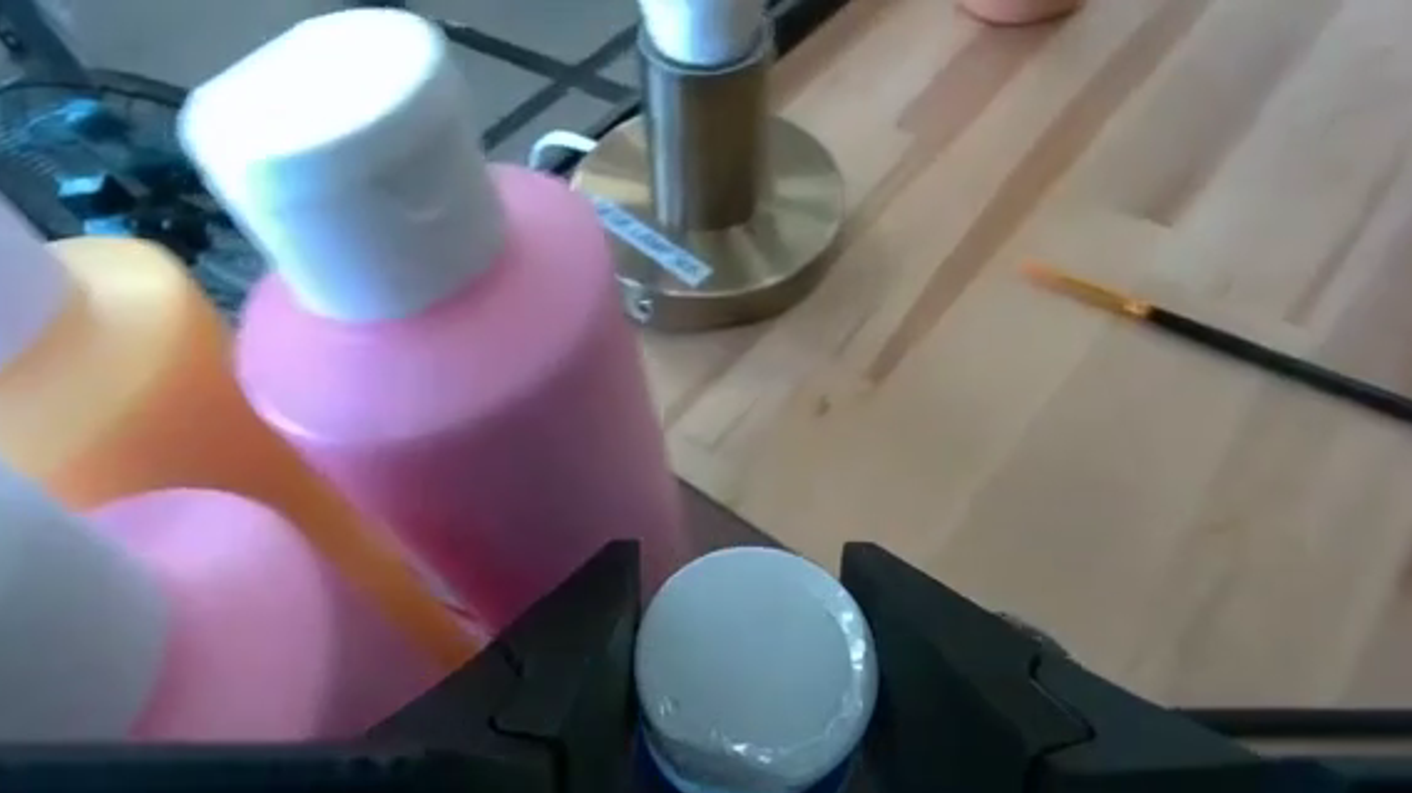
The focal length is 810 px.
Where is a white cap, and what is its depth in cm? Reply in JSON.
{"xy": [329, 137], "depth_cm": 7.1}
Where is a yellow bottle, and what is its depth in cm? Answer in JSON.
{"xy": [58, 346], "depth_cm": 9.8}
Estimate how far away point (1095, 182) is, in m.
0.289
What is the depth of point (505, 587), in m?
0.111
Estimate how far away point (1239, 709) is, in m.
0.182
